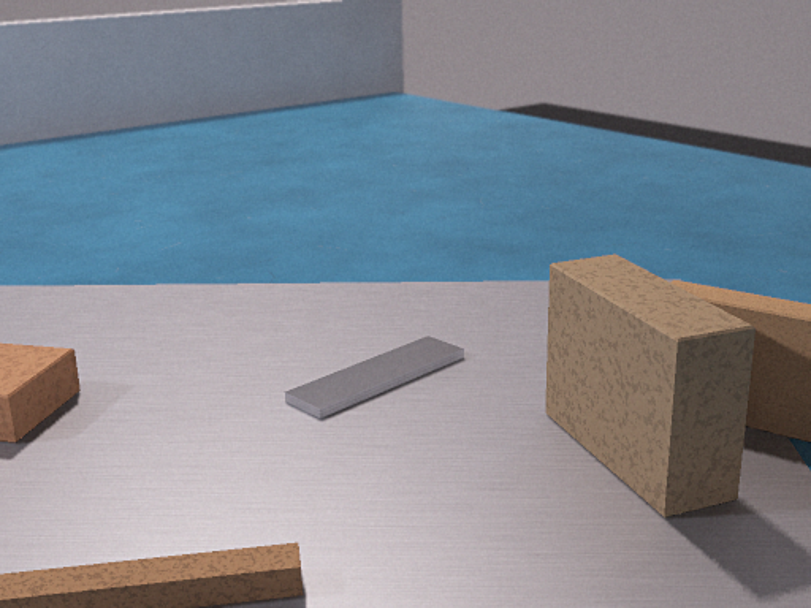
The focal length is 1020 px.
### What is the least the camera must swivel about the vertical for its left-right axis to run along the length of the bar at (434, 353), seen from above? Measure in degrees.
44

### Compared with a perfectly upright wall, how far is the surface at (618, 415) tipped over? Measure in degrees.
0

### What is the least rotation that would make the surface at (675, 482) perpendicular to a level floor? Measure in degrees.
0

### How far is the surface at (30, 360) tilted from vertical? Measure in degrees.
90

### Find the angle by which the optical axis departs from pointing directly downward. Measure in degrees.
70

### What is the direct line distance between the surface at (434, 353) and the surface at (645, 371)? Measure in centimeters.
13.2

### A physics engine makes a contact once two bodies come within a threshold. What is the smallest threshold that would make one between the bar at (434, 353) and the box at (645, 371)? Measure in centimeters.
5.9

